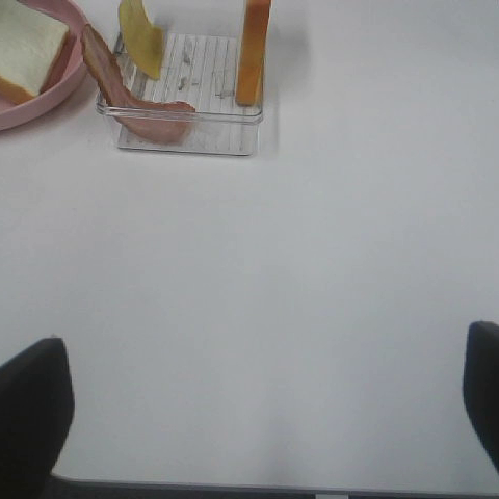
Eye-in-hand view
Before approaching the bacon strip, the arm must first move 4.7 inches left and 1.9 inches up.
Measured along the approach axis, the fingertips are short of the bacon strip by 13.1 inches.
